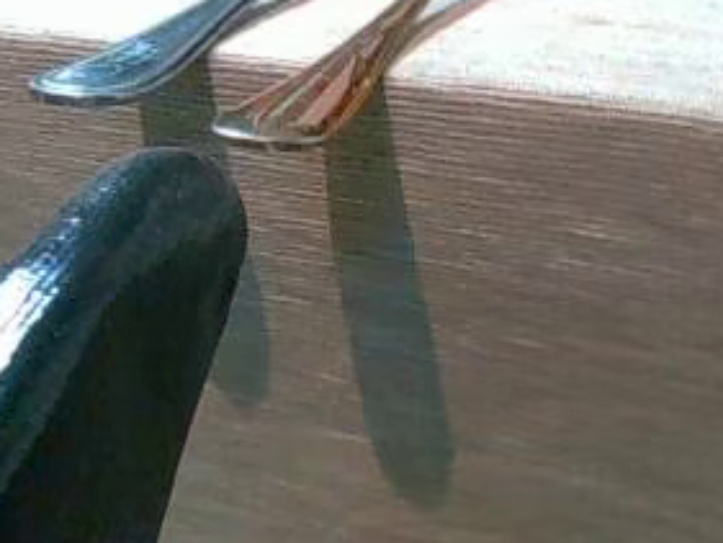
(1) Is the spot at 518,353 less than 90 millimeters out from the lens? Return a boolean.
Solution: False
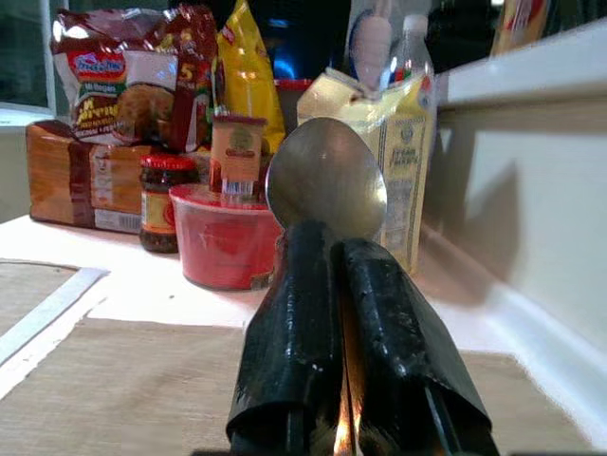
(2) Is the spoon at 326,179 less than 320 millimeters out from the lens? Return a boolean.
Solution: True
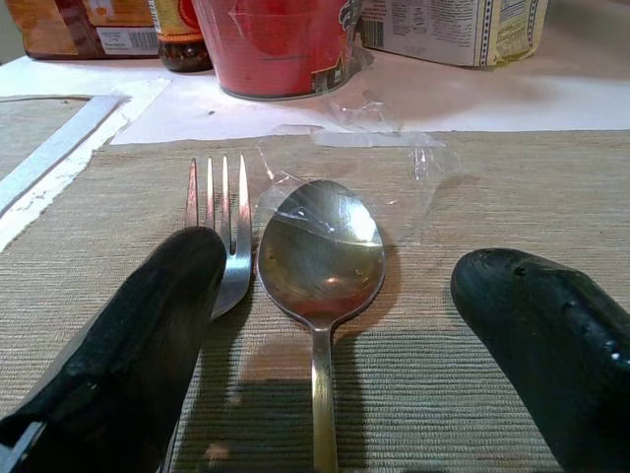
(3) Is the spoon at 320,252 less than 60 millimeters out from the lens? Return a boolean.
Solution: False
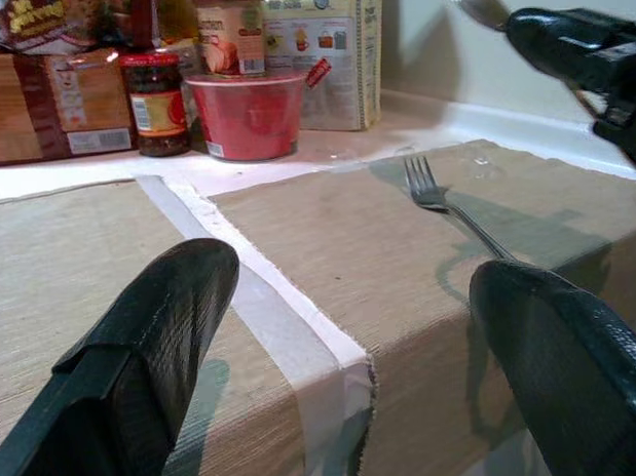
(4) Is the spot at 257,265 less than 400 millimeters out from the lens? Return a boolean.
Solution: True
